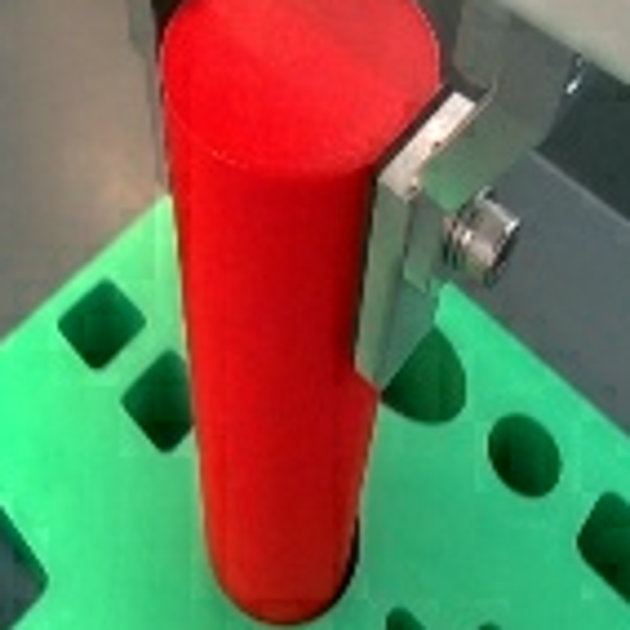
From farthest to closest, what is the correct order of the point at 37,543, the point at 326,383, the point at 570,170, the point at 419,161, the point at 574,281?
the point at 570,170 > the point at 574,281 > the point at 37,543 > the point at 326,383 > the point at 419,161

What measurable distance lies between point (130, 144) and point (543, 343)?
234 mm

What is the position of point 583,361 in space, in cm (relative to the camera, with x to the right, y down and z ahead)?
(12.8, 1.7, 34.4)

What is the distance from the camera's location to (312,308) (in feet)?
0.43

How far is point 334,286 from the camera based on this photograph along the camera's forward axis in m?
0.13

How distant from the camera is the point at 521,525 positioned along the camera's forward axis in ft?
0.80

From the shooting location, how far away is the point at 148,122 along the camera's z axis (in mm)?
399

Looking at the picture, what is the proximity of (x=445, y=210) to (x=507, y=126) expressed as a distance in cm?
1.4

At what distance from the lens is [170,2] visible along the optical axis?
13.2 centimetres

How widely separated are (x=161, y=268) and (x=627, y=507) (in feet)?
0.62

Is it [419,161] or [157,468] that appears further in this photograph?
[157,468]

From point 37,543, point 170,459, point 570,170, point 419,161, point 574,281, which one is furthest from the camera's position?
point 570,170

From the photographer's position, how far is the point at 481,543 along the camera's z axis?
23.8 centimetres

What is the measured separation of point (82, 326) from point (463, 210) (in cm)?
20.3

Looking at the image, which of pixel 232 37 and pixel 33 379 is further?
pixel 33 379

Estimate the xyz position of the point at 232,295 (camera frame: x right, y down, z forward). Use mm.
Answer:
(-16, -3, 130)

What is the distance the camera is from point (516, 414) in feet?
0.87

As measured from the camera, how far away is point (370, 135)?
0.389 feet

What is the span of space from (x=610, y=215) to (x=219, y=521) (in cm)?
29.0

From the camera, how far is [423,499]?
0.24m

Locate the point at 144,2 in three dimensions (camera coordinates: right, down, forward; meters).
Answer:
(-0.032, -0.044, 0.130)

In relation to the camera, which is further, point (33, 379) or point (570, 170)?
point (570, 170)

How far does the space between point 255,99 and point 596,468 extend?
0.19m
